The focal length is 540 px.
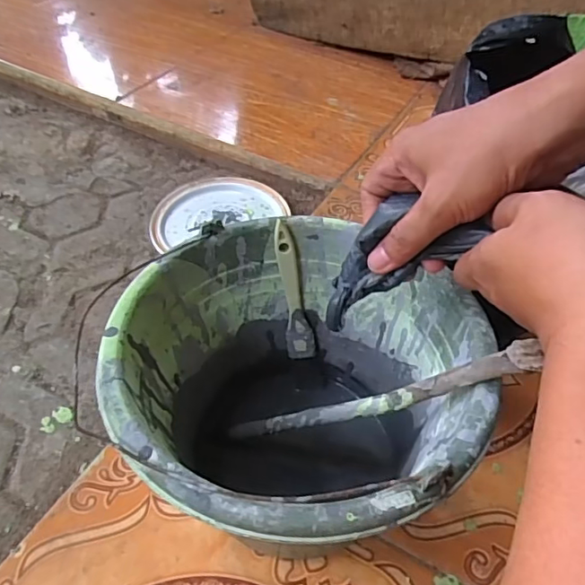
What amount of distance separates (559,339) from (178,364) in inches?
11.39

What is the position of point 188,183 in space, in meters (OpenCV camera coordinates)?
(-0.146, -0.154, 0.759)

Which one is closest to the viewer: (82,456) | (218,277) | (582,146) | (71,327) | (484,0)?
(582,146)

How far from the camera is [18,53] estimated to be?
95.8 centimetres

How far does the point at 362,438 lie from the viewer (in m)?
0.463

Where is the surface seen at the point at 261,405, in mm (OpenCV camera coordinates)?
(-29, 104, 497)

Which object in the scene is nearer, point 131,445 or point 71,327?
point 131,445

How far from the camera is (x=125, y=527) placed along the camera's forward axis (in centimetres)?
41.8

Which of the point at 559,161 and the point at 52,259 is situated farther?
the point at 52,259

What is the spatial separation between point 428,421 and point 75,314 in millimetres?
409

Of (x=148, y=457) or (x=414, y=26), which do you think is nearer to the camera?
(x=148, y=457)

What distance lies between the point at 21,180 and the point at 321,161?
0.425 m

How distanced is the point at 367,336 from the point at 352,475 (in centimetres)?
11.5

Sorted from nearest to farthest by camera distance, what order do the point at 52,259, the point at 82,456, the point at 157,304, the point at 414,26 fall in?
the point at 157,304, the point at 82,456, the point at 52,259, the point at 414,26

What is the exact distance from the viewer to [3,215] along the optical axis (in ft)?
2.326

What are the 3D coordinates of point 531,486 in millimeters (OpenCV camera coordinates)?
(81, 66, 183)

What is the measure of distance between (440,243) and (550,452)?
0.523 feet

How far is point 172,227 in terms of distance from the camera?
2.311ft

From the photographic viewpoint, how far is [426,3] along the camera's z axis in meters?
0.864

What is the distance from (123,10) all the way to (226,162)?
560 mm

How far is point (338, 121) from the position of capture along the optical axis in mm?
853

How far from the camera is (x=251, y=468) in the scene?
1.479ft

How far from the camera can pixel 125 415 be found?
0.298 m
